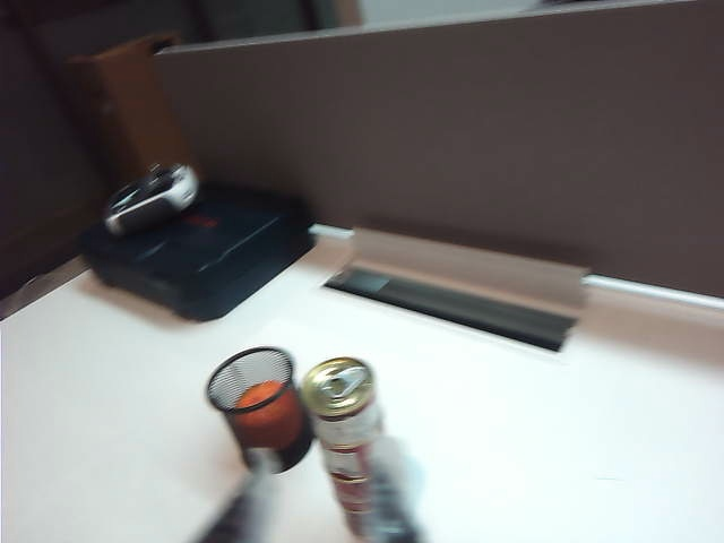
- measured depth of the top can seen at column 337, row 388: 0.367 metres.
